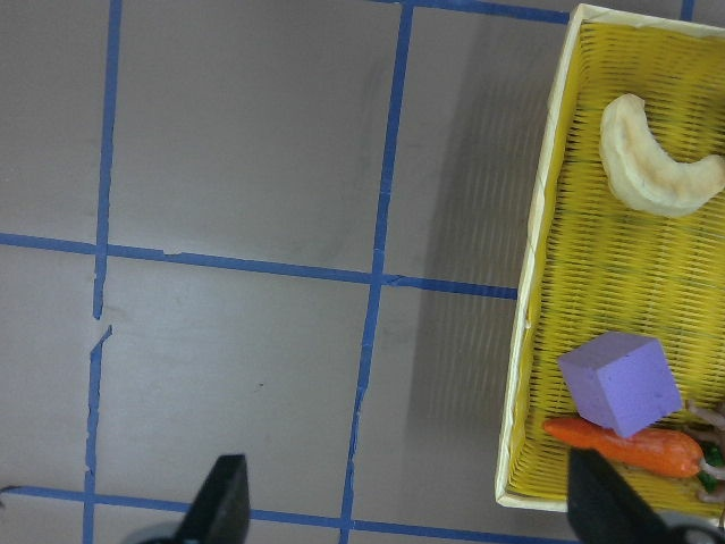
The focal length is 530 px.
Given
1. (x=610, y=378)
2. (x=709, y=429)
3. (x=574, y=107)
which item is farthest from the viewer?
(x=709, y=429)

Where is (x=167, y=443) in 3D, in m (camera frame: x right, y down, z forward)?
(-0.182, 0.160, 0.490)

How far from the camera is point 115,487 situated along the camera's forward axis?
1.628 feet

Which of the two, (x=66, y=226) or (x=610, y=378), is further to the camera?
(x=66, y=226)

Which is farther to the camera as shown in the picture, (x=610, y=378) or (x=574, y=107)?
(x=574, y=107)

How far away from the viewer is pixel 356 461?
1.615ft

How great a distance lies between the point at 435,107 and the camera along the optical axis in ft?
1.47

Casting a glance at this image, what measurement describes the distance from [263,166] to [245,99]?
57 mm

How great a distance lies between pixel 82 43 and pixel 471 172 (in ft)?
1.14

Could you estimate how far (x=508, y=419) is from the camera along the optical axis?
409 mm

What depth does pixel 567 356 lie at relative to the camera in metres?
0.46

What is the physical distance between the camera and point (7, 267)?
46.9cm

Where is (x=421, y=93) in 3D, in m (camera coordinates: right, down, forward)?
(0.050, -0.151, 0.447)

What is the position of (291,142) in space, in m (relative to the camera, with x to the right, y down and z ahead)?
(-0.061, -0.111, 0.453)

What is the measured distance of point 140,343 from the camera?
0.48m

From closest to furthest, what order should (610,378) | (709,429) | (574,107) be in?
(610,378), (574,107), (709,429)

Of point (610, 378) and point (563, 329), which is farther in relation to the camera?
point (563, 329)

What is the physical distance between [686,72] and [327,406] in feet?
1.36

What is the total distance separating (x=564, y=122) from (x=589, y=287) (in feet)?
0.48

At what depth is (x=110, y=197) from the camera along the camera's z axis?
0.46m

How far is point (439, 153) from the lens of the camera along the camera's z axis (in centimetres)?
45.4

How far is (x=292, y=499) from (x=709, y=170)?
18.24 inches

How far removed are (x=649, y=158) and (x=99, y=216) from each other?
46.0cm
